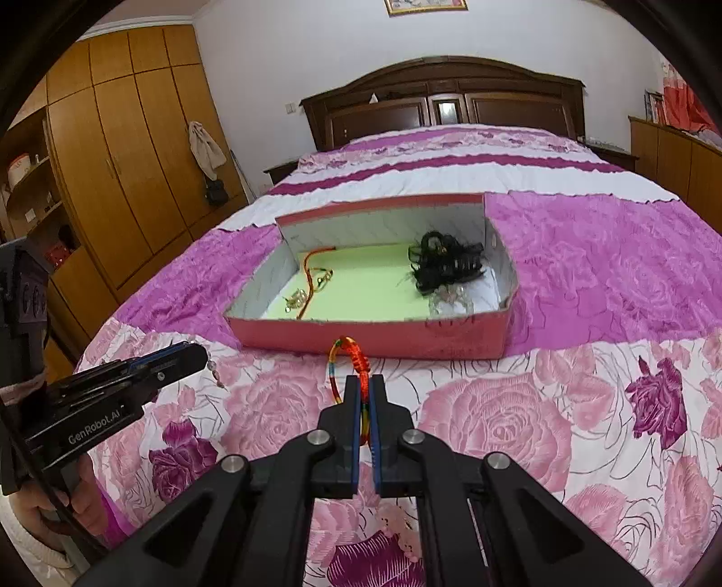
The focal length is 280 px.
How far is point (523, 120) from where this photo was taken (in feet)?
3.950

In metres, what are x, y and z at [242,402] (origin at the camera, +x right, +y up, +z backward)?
(-0.110, -0.082, -0.231)

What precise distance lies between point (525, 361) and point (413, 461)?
16.2 centimetres

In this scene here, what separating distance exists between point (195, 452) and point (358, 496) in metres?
0.155

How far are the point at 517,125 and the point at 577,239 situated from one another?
5.249ft

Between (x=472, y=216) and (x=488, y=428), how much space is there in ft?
0.716

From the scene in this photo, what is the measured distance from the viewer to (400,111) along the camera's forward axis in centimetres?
145.0

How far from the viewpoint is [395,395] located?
202mm

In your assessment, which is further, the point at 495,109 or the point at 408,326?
the point at 495,109

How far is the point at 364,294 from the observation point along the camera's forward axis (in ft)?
1.014

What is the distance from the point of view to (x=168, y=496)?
0.156 metres

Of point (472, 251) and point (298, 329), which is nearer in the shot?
point (298, 329)

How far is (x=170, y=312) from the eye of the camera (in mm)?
406

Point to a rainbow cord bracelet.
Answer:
(350, 361)

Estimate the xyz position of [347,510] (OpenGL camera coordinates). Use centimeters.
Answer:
(-0.9, -12.4, -14.3)

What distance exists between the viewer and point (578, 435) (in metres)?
0.131

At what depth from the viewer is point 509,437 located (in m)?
0.151

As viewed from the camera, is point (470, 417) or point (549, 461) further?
point (470, 417)
